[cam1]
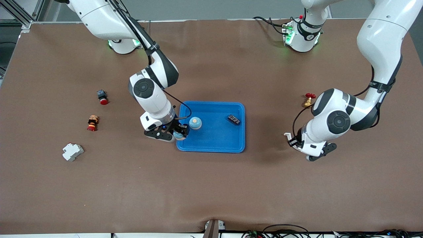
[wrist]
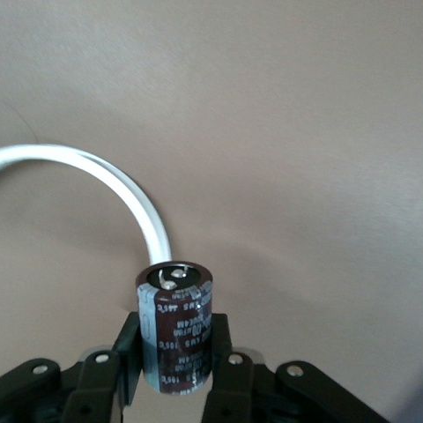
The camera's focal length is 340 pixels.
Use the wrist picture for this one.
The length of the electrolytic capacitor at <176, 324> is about 0.05 m.
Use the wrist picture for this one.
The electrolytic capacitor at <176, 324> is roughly 0.03 m across.
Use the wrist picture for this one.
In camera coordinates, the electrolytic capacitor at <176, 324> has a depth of 0.13 m.
